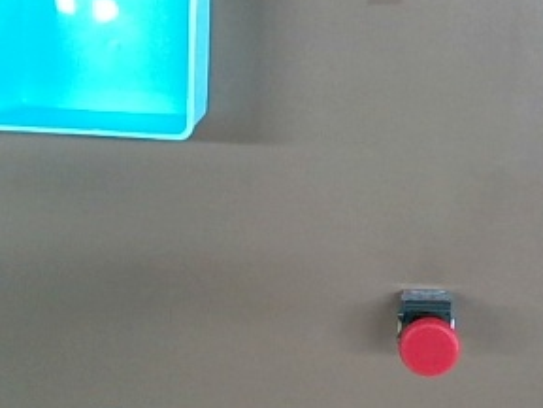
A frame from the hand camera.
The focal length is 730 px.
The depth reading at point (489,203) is 51.7 cm.
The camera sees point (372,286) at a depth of 54.0 cm.
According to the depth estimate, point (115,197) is 55.1 cm from the camera.
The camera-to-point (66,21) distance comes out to 53.3 cm.
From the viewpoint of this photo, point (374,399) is 55.6 cm away.
